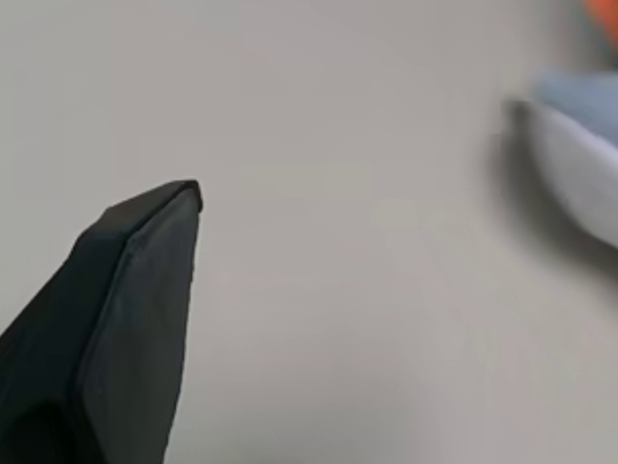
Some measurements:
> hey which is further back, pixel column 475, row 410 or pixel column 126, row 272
Probably pixel column 475, row 410.
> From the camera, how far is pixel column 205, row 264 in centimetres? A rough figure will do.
I'd estimate 25 centimeters.
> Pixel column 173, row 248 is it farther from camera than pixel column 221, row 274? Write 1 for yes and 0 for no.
0
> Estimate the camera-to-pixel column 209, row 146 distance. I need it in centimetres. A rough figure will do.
Its depth is about 28 centimeters.
